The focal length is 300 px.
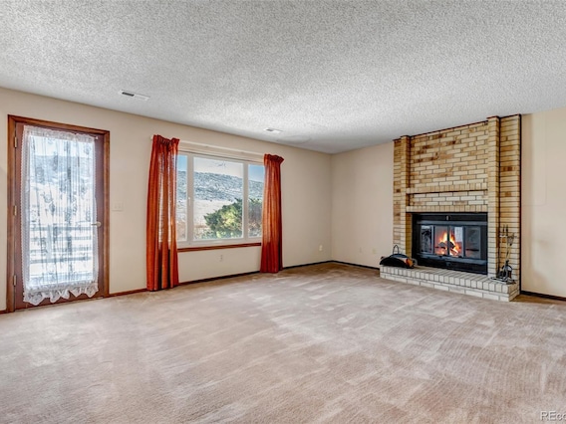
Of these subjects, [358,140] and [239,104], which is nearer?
[239,104]

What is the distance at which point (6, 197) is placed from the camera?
138 inches

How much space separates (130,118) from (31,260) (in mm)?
2202

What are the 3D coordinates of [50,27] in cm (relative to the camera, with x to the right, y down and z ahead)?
(-176, -140, 233)

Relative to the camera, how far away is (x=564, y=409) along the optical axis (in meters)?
1.77

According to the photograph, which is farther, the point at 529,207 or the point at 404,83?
the point at 529,207

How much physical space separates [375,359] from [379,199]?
424 centimetres

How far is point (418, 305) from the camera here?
380 centimetres

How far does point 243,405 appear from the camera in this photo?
1825 mm

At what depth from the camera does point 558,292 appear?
4.02 m

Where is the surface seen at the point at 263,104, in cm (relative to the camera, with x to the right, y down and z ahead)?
(-25, -139, 392)

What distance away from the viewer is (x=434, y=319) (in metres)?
3.26

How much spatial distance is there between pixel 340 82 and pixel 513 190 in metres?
3.08

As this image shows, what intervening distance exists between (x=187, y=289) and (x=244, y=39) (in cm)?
352

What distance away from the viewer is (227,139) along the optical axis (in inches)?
215

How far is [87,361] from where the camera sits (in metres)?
2.36

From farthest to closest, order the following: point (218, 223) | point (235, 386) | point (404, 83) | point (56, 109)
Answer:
1. point (218, 223)
2. point (56, 109)
3. point (404, 83)
4. point (235, 386)

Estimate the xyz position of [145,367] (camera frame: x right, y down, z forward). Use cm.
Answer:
(-101, 115, 226)

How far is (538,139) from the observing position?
165 inches

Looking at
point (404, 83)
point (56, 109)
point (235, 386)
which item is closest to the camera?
point (235, 386)

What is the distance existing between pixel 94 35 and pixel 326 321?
3.30 meters

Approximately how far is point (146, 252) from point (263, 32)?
11.3ft

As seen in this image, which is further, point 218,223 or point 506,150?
point 218,223
